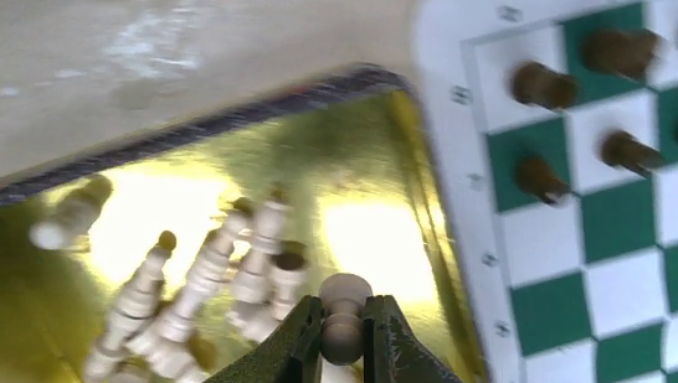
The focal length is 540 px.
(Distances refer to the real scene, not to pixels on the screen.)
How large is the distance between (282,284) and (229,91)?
0.254 ft

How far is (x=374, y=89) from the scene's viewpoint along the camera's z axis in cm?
15.7

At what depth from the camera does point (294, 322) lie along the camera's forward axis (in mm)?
118

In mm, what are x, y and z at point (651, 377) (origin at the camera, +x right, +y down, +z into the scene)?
(160, 95, 256)

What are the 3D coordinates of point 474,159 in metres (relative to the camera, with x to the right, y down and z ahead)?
(0.056, -0.013, 0.217)

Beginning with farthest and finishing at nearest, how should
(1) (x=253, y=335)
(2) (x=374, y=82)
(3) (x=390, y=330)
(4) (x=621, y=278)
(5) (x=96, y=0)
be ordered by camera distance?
(4) (x=621, y=278), (1) (x=253, y=335), (5) (x=96, y=0), (2) (x=374, y=82), (3) (x=390, y=330)

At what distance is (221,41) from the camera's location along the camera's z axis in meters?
0.202

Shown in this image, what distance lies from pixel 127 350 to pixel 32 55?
0.118 meters

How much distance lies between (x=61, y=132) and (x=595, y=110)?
0.689ft

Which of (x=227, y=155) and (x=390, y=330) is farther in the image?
(x=227, y=155)

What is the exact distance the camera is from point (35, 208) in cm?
21.3

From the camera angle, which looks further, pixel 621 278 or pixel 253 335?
pixel 621 278

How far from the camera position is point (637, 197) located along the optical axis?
0.226 meters

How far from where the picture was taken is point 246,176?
8.41 inches

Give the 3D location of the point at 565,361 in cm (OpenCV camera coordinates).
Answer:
(11.2, 8.4, 25.0)

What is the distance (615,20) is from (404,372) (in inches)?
7.07

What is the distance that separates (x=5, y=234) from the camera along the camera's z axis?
215 millimetres

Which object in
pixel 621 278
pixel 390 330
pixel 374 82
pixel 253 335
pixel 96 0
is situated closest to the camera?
pixel 390 330

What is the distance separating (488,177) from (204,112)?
0.117m

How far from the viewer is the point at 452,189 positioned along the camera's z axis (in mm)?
221

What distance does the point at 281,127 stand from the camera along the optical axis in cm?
20.8

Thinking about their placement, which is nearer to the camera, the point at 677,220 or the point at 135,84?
the point at 135,84

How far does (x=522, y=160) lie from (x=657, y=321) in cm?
11.4
